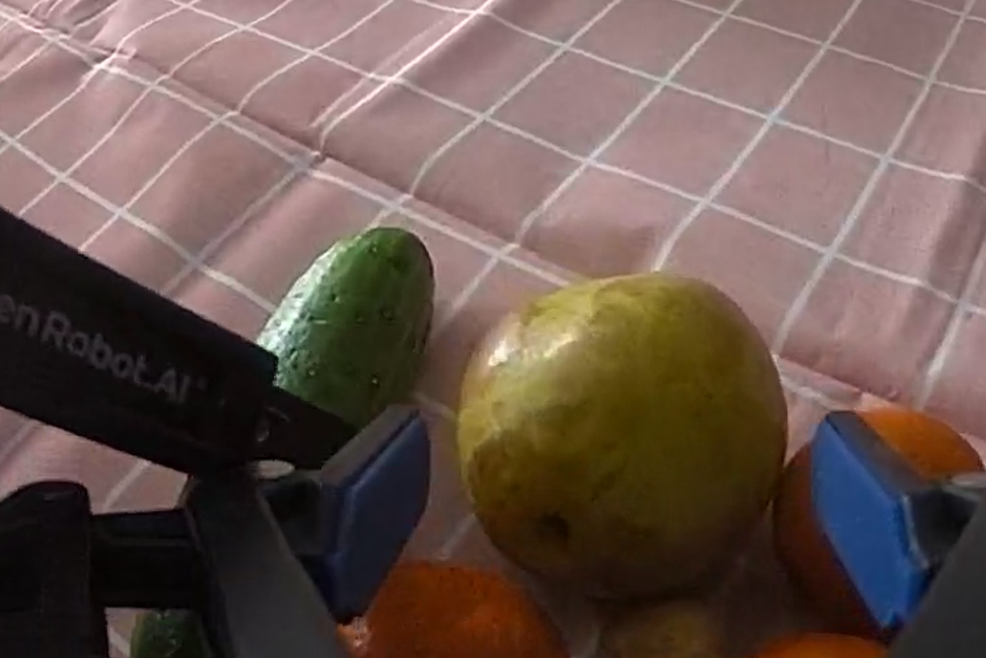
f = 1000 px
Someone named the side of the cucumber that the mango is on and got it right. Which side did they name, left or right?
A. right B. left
A
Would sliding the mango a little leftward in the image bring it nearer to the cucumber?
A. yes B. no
A
